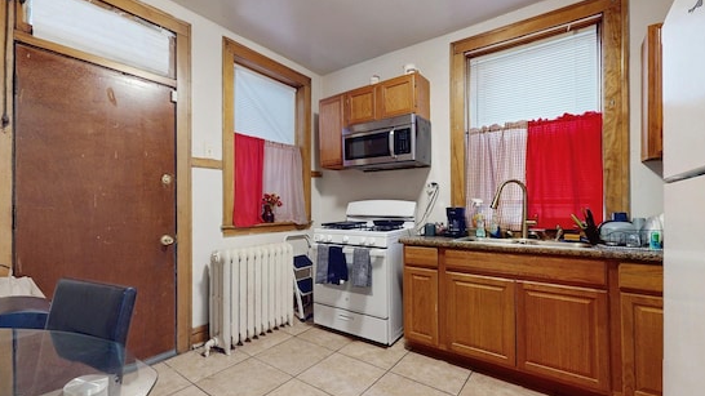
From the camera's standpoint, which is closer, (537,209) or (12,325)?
(12,325)

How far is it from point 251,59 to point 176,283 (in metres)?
2.08

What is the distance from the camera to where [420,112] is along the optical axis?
280cm

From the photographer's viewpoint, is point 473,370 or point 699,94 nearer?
point 699,94

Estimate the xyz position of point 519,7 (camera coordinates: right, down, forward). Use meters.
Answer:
(1.29, -1.49, 2.54)

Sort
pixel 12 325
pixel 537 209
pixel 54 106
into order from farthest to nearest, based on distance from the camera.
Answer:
pixel 537 209 > pixel 54 106 > pixel 12 325

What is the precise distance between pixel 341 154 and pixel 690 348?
265 centimetres

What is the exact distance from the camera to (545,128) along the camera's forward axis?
2.45 metres

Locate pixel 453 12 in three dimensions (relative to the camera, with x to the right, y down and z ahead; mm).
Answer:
(793, -1481, 2551)

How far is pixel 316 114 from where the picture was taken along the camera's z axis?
361cm

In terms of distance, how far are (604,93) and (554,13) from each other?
28.0 inches

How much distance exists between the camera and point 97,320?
3.50 feet

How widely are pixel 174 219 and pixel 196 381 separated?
1.13m

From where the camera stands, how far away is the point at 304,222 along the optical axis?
11.1 ft

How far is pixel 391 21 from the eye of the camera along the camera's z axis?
2622 millimetres

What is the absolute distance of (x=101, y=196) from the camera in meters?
1.85

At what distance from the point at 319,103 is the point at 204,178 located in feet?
4.97

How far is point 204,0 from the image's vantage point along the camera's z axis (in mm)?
2265

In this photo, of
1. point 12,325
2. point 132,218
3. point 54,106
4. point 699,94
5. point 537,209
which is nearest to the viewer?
point 699,94

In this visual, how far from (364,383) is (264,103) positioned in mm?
2638

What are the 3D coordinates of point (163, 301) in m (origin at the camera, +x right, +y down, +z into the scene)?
(-1.41, 0.76, 2.14)

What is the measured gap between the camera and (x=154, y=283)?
2.09m

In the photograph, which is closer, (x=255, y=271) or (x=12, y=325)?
(x=12, y=325)
